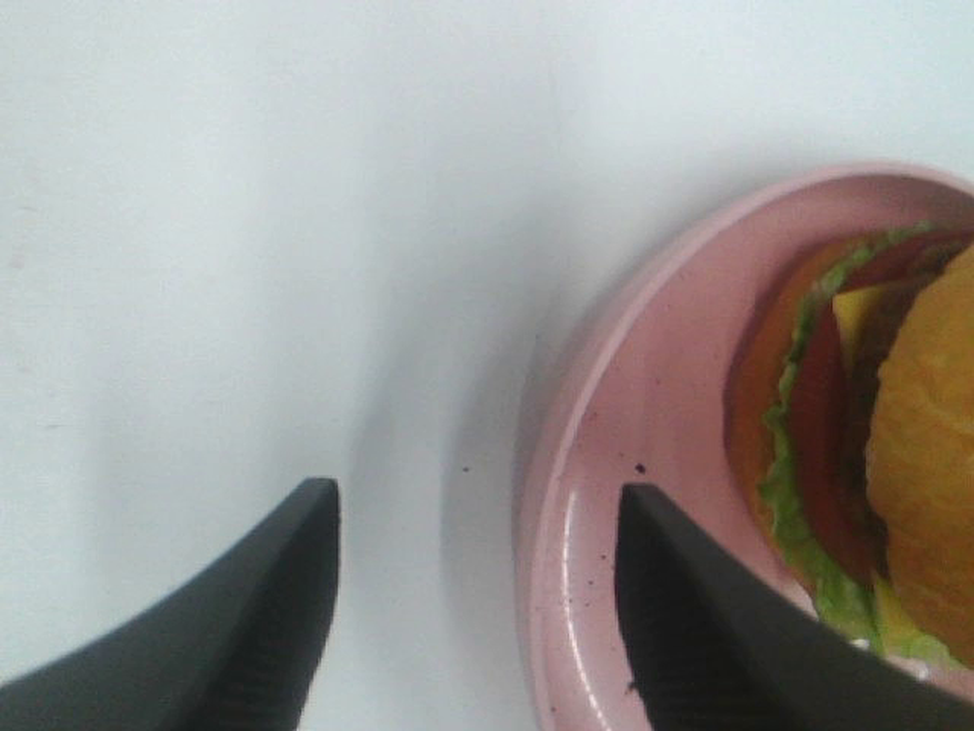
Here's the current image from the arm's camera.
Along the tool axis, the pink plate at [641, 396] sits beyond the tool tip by 8.4 cm.
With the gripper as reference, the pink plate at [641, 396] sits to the right.
